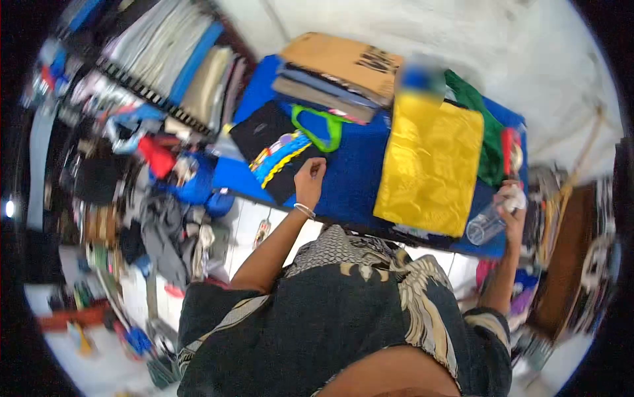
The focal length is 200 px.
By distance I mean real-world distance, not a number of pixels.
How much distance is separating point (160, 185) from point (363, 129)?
139.7 cm

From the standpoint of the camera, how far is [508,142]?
0.393 meters

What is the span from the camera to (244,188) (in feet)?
2.059

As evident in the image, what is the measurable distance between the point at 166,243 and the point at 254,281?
980 mm

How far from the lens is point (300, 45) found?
483mm

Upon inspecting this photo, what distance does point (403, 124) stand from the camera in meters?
0.373

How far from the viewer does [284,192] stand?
0.595 meters

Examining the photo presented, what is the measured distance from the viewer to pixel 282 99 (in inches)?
24.75

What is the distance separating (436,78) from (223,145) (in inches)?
28.13

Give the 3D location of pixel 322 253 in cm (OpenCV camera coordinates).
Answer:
(0.5, 9.7, 30.3)

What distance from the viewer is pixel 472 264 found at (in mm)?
1098

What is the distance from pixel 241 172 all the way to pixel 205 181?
68.5cm

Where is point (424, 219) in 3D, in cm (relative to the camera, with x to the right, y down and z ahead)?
(20.5, 5.7, 35.5)

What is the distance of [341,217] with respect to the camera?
0.576 meters

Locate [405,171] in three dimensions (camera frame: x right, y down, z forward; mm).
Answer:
(166, -35, 366)

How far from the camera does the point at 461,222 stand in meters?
0.336
